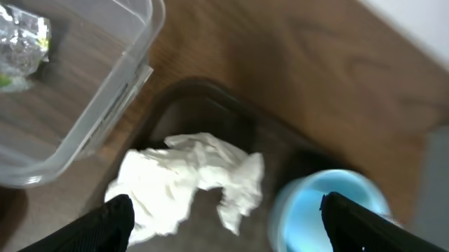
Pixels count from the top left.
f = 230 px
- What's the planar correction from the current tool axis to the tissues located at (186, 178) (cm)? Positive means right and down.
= [-3.0, 4.2]
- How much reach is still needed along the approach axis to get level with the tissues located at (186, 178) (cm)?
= 7.1
